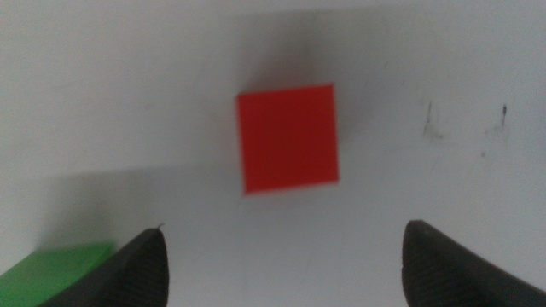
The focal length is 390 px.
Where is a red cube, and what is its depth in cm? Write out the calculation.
Pixel: (287, 118)
Endpoints: (285, 90), (293, 185)
Apparent size = sqrt((293 - 285)^2 + (185 - 90)^2) = 95 px
Physical size: about 5.3 cm
Distance from the camera = focal length * physical size / apparent size = 390 * 5.3 / 95 = 21.8 cm
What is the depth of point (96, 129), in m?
0.228
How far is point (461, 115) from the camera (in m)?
0.241
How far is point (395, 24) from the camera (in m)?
0.232
